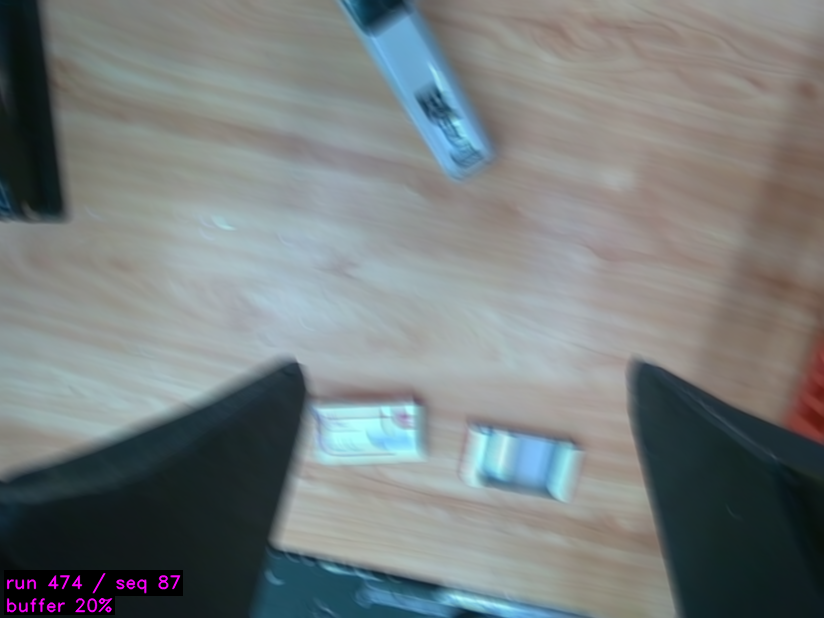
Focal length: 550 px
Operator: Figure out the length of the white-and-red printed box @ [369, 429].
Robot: It comes to about 6.5 centimeters.
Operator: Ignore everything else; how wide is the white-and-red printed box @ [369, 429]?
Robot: Somewhere near 3.9 centimeters.
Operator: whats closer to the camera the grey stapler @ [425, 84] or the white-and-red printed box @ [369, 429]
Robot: Should be the grey stapler.
